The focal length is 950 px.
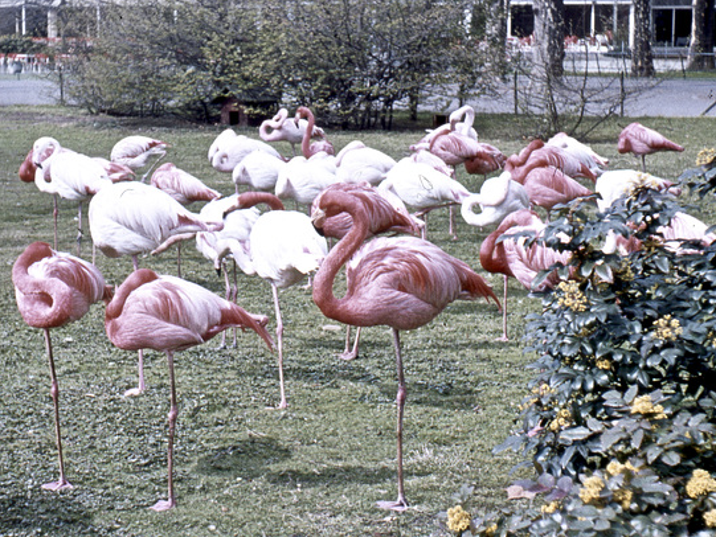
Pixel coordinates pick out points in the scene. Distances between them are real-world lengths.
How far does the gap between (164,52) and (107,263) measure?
9366 millimetres

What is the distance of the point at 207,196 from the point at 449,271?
3.47 metres

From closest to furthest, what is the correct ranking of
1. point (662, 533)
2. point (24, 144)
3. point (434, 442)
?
point (662, 533) → point (434, 442) → point (24, 144)

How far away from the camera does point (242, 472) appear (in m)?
3.99

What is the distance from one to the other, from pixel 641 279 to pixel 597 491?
0.83 meters

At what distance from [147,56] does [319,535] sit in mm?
14208

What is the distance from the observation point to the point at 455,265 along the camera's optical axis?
4.00 meters

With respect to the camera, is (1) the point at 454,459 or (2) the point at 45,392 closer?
(1) the point at 454,459

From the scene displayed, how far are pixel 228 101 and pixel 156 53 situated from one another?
4.81 feet

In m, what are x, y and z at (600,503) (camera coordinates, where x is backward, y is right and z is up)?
(-2.10, 0.53, -0.52)

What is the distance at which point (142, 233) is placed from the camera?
5.49 m

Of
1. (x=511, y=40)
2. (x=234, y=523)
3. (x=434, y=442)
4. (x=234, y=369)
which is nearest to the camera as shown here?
(x=234, y=523)

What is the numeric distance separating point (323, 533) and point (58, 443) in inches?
44.4

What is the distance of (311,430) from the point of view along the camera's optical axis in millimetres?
4434

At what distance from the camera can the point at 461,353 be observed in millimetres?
5564

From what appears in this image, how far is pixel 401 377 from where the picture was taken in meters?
3.84

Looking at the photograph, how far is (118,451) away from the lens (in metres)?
4.18

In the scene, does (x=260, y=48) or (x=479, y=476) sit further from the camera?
(x=260, y=48)

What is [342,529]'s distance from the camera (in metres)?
3.50

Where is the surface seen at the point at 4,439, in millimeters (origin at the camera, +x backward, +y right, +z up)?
(-4283, -1603, -778)

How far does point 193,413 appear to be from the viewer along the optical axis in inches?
183

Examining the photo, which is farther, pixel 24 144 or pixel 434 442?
pixel 24 144

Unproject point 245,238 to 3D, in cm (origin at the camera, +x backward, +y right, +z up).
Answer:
(-536, -64, 17)
